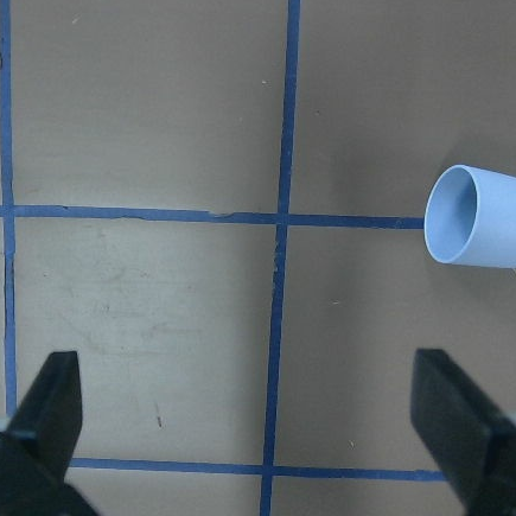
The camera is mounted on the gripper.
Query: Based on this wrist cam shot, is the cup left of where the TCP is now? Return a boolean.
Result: false
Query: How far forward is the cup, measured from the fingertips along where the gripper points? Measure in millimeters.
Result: About 251 mm along the axis.
